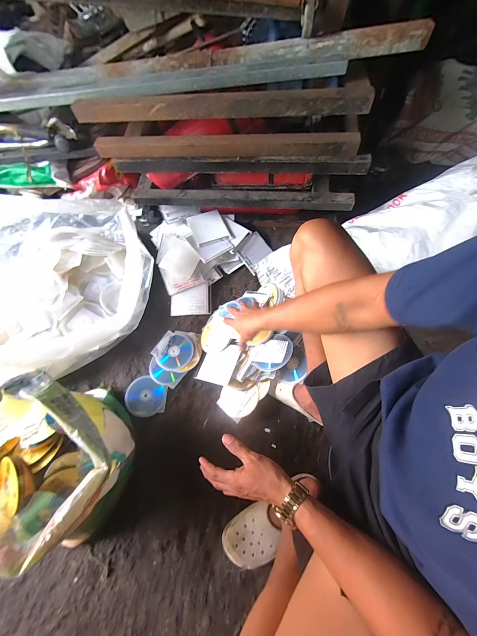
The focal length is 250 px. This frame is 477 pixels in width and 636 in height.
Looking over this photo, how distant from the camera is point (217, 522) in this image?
0.63m

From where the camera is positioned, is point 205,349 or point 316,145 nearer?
point 316,145

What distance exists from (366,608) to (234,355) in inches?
20.86

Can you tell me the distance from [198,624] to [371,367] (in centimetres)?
64.9

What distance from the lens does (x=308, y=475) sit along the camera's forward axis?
0.62 metres

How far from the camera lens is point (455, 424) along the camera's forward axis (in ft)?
0.89

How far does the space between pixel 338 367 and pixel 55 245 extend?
35.76 inches

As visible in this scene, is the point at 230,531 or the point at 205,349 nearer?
the point at 230,531

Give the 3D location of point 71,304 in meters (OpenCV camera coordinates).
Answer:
(-0.488, -0.041, 0.746)

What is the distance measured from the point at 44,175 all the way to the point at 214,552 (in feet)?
3.92

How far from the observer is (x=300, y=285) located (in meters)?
0.53

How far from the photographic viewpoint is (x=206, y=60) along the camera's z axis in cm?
59.6

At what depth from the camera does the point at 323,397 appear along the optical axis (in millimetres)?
522

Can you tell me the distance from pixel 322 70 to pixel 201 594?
118.2cm

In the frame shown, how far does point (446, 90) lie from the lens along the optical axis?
947mm

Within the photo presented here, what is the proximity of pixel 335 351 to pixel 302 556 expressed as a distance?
1.177 feet

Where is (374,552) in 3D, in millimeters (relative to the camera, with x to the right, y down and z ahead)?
(173, 300, 326)

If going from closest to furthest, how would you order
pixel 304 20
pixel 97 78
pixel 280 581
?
pixel 280 581
pixel 304 20
pixel 97 78

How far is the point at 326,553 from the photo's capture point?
33.5cm

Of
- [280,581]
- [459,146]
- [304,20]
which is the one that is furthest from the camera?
[459,146]

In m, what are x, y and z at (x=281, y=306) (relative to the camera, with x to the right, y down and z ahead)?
(0.086, -0.024, 0.509)

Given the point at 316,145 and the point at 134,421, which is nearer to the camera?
the point at 316,145

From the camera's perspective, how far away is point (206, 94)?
582mm
